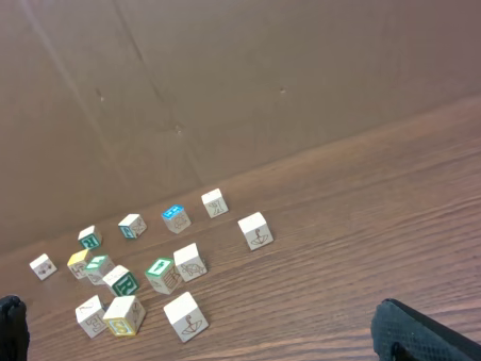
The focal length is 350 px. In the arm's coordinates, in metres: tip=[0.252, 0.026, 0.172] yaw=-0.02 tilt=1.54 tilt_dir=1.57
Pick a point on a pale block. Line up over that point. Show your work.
Pale block: pixel (188, 323)
Going straight down, the gripper lands: below the picture
Error right in the picture ≈ -0.094 m
Error up in the picture ≈ 0.170 m
Picture right, in the arm's axes = (cos(yaw), sin(yaw)) = (cos(-0.02), sin(-0.02)) = (1.000, -0.020)
Picture up, in the arm's axes = (-sin(yaw), cos(yaw)) = (0.020, 1.000)
Move = error right × picture right + error up × picture up = -0.094 × (1.000, -0.020) + 0.170 × (0.020, 1.000) = (-0.091, 0.172) m
Goal = tip + move = (0.252, 0.026) + (-0.091, 0.172) = (0.161, 0.198) m
Length of the move = √((-0.091)² + 0.172²) = 0.195 m
Lined up before the move (within 0.02 m)? 0.195 ≥ 0.02, so no
